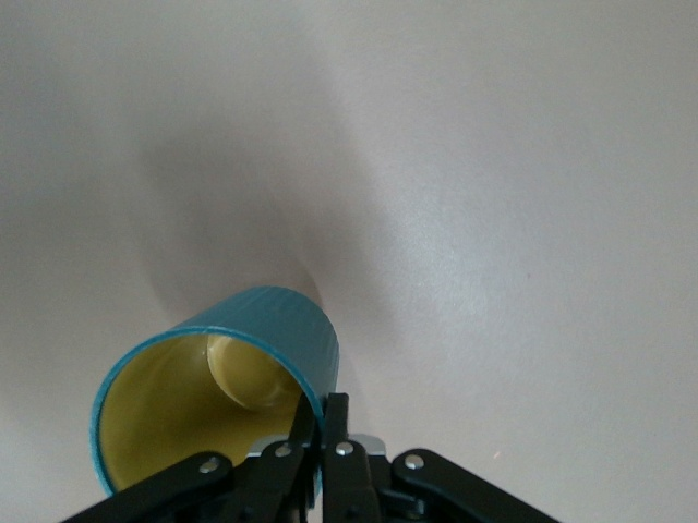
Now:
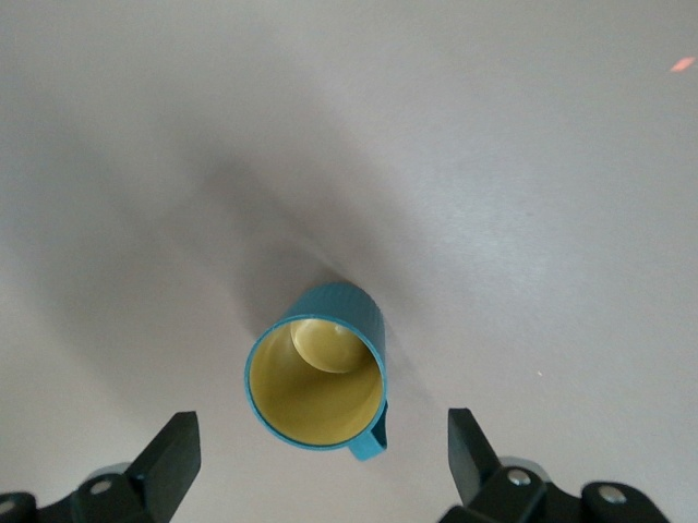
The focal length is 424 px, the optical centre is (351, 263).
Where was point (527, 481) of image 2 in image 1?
on the gripper
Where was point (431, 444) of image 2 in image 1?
hidden
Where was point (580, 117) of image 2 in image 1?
[608, 183]
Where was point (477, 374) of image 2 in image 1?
[427, 441]
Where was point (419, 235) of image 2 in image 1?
[402, 269]
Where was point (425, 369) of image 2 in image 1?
[371, 423]
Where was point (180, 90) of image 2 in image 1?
[165, 27]
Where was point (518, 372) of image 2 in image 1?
[474, 448]
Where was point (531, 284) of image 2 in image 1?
[512, 354]
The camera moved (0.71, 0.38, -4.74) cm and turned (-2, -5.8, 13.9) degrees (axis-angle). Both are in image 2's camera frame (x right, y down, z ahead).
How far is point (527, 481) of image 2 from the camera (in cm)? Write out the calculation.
Match in image 1: it moves with the camera, so can't triangulate
Depth ≈ 10.1 cm
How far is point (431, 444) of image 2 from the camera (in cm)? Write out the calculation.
Match in image 1: hidden, so can't triangulate
Depth ≈ 32.3 cm
